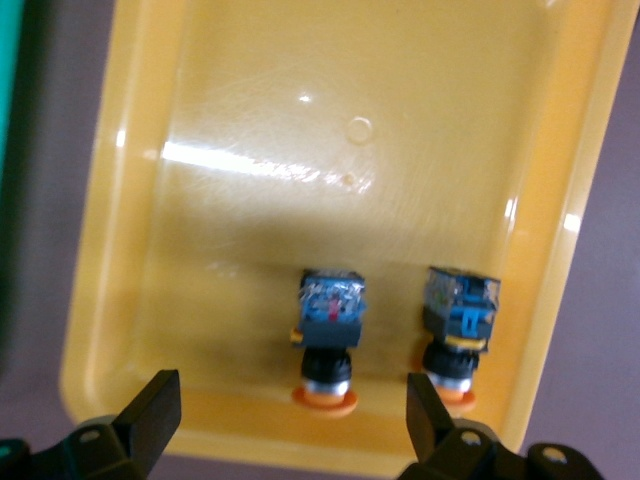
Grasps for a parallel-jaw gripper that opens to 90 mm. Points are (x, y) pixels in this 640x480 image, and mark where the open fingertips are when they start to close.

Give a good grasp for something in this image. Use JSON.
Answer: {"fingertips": [[271, 337], [368, 337]]}

